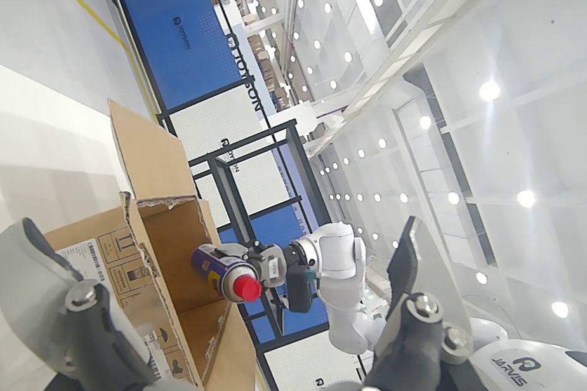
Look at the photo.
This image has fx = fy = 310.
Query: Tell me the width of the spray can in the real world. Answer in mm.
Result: 61 mm.
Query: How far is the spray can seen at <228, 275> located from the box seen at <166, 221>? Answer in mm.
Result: 206 mm.
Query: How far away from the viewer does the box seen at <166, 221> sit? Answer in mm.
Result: 594 mm.
